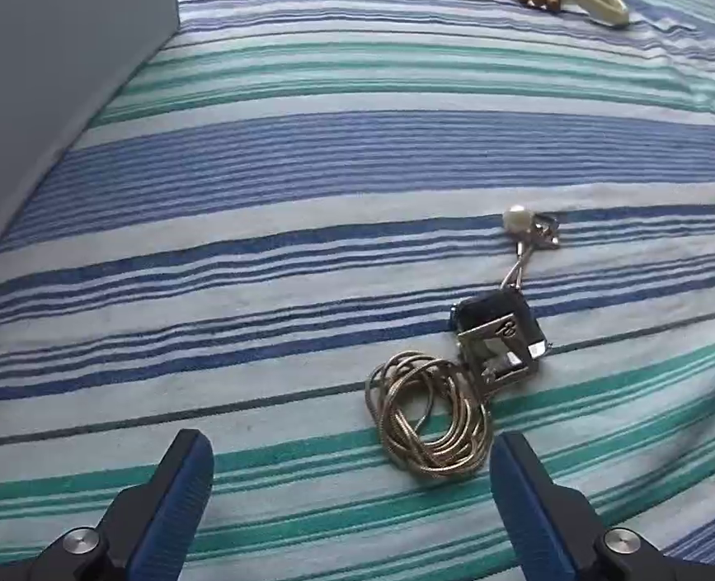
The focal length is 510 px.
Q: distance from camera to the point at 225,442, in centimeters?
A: 13.4
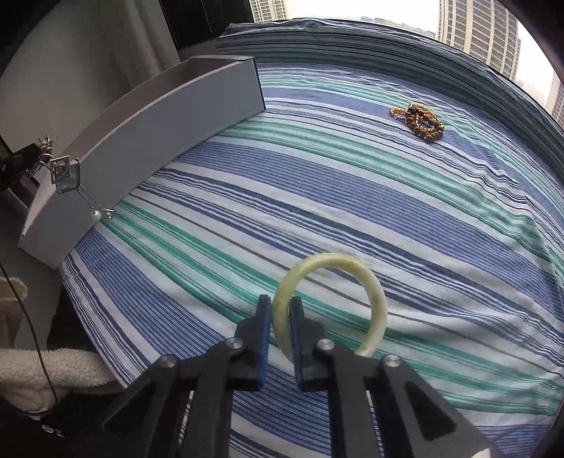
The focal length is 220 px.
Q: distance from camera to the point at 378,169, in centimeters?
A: 21.8
